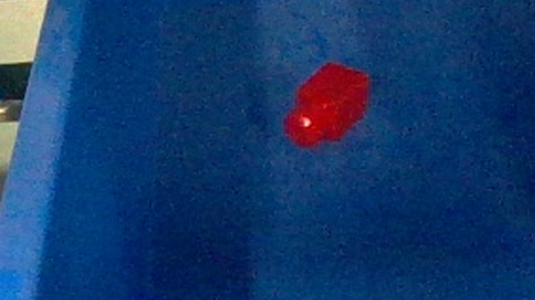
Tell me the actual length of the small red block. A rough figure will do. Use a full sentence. The estimate for the length of the small red block is 7 cm.
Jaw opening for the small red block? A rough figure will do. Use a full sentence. Measured across, the small red block comes to 4 cm.
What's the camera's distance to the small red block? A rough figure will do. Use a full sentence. Along the camera's viewing axis, the small red block is 49 cm out.
